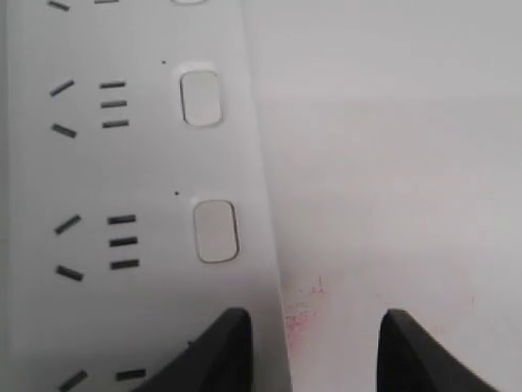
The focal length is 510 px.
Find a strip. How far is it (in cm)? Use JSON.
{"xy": [71, 223], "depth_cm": 14.7}
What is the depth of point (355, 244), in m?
0.187
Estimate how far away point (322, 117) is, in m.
0.198
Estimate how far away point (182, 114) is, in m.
0.160
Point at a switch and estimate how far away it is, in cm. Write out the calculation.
Pixel: (200, 86)
Endpoints: (198, 70), (203, 126)
Apparent span = sqrt((203 - 198)^2 + (126 - 70)^2) = 56 px
Actual span: about 1.9 cm
Distance = focal length * actual span / apparent span = 510 * 1.9 / 56 = 17.3 cm
